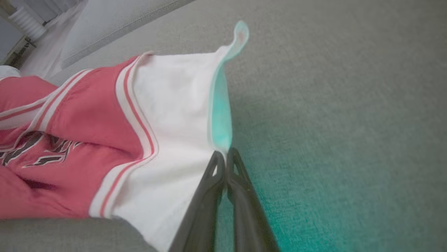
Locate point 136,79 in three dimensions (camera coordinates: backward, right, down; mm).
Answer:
(-142, -73, -51)

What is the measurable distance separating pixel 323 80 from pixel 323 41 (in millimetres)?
46

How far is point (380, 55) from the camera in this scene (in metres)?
0.132

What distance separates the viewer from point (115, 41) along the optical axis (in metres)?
0.301

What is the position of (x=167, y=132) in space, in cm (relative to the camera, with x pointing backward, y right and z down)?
(-13.2, -4.3, -0.6)

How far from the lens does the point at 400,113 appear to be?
110 millimetres

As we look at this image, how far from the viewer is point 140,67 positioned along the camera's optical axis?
145 millimetres

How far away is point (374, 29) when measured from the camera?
145 millimetres

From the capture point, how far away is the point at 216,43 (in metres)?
0.193

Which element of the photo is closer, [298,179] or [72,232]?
[298,179]

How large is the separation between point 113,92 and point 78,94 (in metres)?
0.048

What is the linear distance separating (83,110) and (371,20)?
0.277 metres

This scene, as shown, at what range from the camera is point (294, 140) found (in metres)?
0.121

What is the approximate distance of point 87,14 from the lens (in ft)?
1.772

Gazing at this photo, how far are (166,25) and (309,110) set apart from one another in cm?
25.0

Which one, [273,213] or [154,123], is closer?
[273,213]
